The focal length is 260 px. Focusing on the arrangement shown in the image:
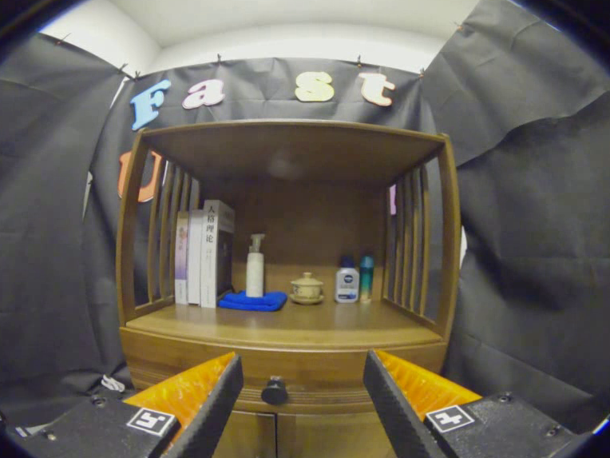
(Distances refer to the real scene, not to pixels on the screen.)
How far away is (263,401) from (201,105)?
4.462 ft

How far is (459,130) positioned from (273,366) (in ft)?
3.75

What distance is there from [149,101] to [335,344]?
1.53 meters

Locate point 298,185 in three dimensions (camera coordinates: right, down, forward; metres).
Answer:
(-0.019, -0.143, 0.721)

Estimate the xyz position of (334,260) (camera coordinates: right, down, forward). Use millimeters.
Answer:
(79, 99, 692)

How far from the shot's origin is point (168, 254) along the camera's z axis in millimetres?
530

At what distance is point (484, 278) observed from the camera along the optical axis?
76.3cm

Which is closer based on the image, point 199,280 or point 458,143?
point 199,280

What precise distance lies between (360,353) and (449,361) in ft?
2.57

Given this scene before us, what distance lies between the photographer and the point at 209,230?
1.772 feet

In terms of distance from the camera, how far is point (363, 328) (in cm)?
42.2

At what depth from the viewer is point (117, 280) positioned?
32.9 cm

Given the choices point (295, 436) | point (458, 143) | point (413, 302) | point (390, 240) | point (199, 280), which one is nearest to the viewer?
point (295, 436)

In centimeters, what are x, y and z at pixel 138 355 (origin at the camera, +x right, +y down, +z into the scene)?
(-28.2, 23.3, 31.1)

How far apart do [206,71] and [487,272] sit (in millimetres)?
1758

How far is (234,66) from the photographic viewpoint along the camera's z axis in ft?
3.69

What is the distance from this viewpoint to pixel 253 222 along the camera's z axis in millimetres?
703

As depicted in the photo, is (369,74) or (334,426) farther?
(369,74)

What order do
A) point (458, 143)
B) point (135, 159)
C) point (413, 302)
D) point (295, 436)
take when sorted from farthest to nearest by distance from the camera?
point (458, 143), point (413, 302), point (135, 159), point (295, 436)

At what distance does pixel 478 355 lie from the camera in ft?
2.10

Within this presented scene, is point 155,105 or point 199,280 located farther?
point 155,105

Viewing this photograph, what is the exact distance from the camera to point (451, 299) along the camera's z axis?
0.33 metres

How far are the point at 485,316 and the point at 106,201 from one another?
169.2 cm
